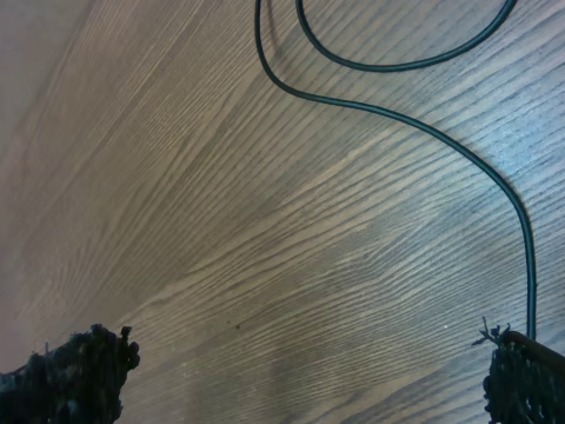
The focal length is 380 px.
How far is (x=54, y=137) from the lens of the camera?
22.58 inches

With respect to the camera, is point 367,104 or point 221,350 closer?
point 367,104

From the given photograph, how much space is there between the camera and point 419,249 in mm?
260

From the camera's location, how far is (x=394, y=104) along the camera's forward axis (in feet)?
0.872

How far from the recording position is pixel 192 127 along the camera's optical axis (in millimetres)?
394

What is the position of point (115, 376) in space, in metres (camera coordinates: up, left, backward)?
(-0.039, 0.039, -0.094)

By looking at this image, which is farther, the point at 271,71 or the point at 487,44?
the point at 271,71

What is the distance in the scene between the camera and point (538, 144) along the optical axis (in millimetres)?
213

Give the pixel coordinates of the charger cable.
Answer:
(530, 283)

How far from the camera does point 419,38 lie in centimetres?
25.3

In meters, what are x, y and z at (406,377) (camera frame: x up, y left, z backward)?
(-0.120, -0.090, -0.269)

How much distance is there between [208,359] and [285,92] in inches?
10.71

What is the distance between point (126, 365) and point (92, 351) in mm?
18

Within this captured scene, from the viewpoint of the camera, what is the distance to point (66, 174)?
557 mm

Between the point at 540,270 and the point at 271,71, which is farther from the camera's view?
the point at 271,71

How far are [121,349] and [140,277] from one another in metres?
0.384

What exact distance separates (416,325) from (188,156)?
0.889ft

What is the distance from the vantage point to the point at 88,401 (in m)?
0.085
